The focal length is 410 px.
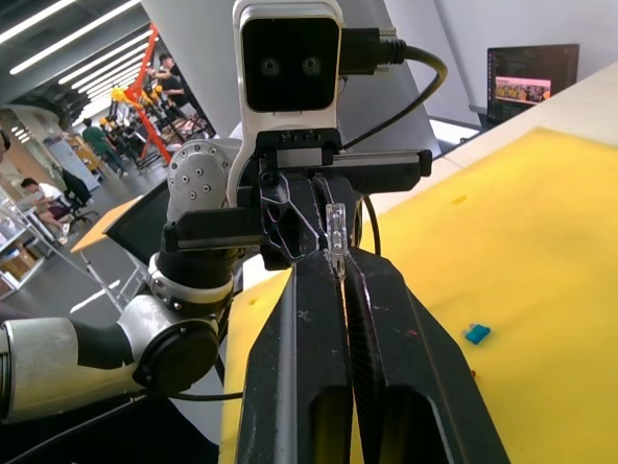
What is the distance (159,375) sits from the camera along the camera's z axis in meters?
0.30

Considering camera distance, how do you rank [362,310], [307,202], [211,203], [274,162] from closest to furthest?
[362,310] < [307,202] < [274,162] < [211,203]

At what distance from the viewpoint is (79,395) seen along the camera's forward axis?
0.915 ft

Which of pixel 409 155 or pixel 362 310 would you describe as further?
pixel 409 155

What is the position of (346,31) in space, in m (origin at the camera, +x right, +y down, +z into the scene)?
(0.017, -0.090, 0.182)

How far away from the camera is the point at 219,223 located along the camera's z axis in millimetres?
183

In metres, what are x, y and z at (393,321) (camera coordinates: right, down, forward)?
(0.014, 0.015, 0.067)

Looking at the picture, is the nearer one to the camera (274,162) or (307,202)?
(307,202)

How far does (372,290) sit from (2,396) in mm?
280

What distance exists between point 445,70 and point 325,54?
0.267ft

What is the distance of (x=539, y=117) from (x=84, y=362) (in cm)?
78.1

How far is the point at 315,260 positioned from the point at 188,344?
0.26 meters

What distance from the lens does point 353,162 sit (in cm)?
18.1

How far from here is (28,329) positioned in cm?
26.9

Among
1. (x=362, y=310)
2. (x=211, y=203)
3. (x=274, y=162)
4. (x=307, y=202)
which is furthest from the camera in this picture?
(x=211, y=203)

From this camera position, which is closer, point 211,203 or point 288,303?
point 288,303

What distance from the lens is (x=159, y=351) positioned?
29.8 cm

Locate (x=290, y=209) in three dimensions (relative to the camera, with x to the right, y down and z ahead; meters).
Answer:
(-0.006, -0.007, 0.133)

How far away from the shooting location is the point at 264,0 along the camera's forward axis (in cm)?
15.8

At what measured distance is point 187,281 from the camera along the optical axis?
0.30 metres

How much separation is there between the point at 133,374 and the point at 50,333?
2.55 inches

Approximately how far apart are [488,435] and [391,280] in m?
0.03

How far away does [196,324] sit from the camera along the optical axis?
31.1 centimetres
